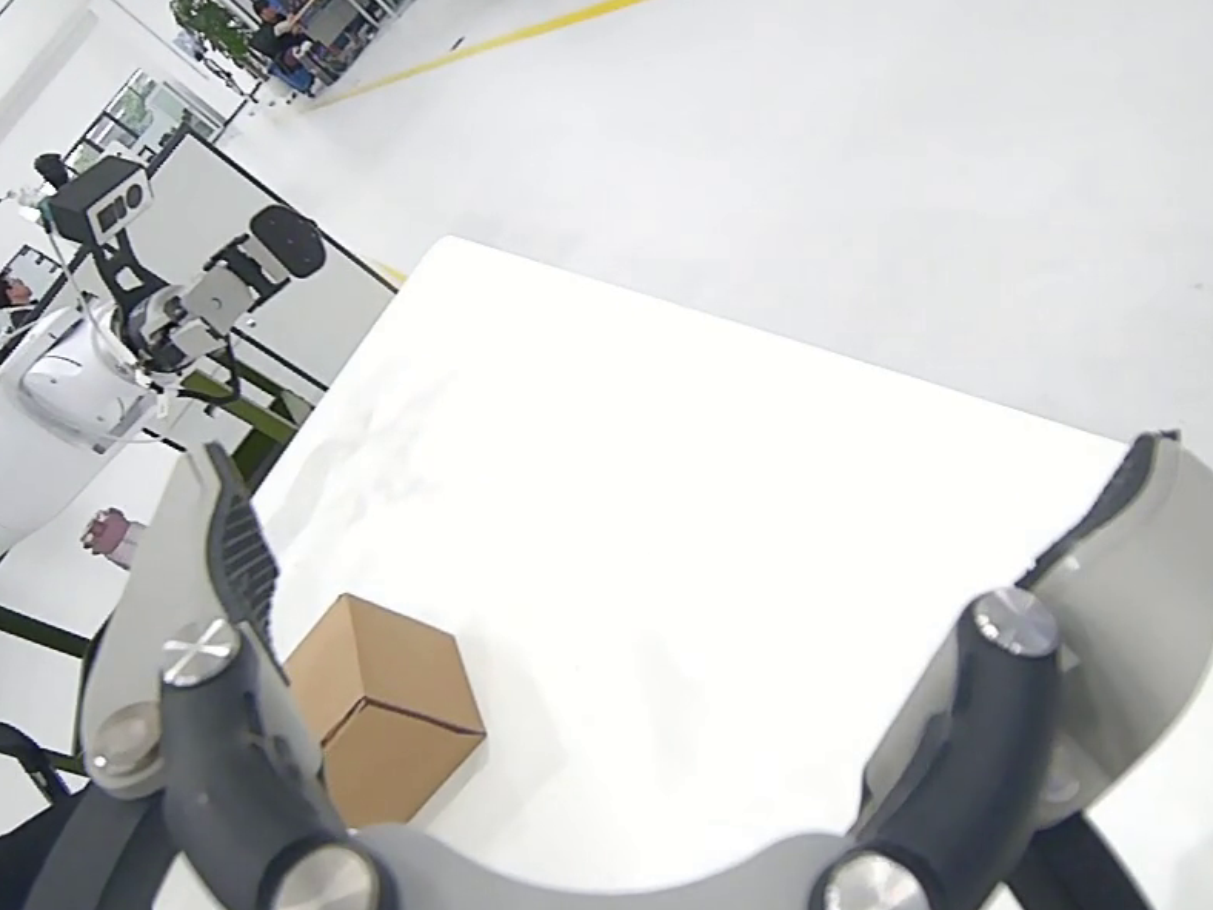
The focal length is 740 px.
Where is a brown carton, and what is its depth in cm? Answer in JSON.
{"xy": [385, 699], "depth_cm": 36.1}
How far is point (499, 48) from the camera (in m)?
3.519
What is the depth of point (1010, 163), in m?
1.206
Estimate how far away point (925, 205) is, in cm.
127.9
